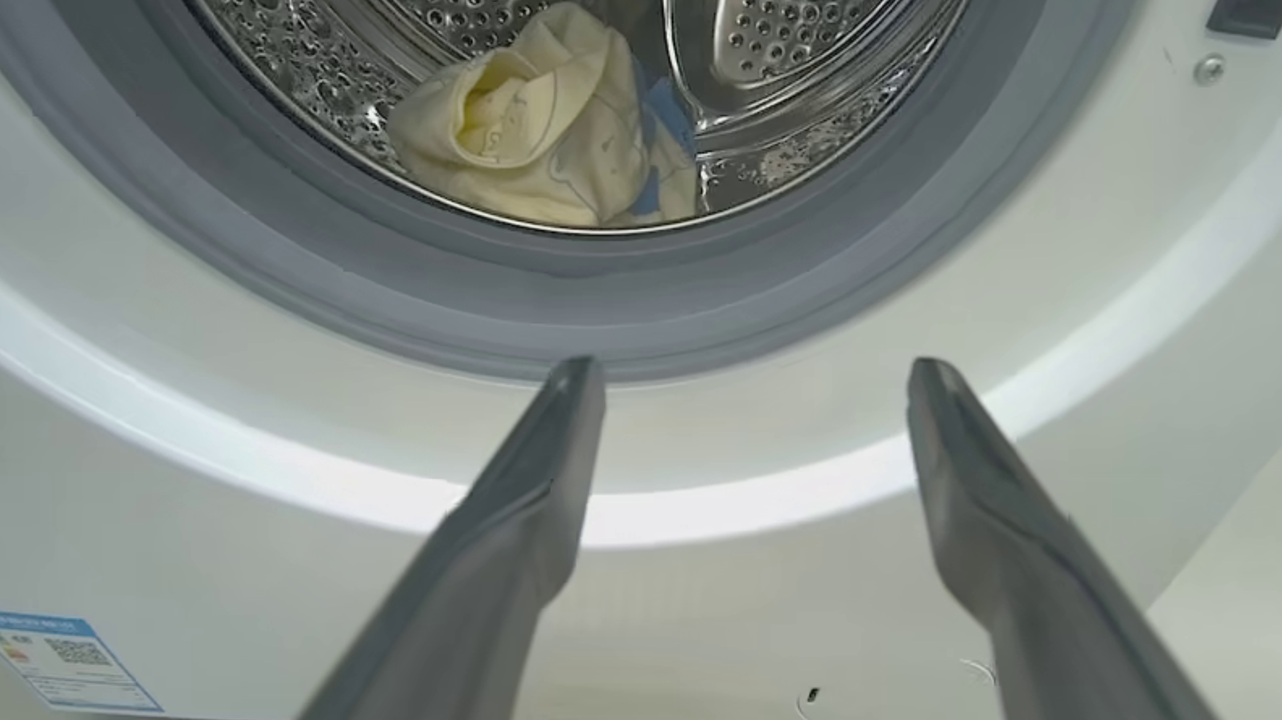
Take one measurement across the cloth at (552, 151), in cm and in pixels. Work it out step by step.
Physical size: about 8.9 cm
Endpoints: (493, 50), (597, 228)
Size in the image = sqrt((597 - 493)^2 + (228 - 50)^2) = 206 px
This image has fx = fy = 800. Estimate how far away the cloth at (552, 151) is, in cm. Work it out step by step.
Depth = focal length * physical size / size in the image = 800 * 8.9 / 206 = 34.6 cm
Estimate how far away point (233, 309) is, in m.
0.27
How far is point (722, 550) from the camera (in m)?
0.33
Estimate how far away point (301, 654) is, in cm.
37.1
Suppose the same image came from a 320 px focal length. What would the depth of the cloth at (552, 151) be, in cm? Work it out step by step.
Depth = focal length * physical size / size in the image = 320 * 8.9 / 206 = 13.8 cm
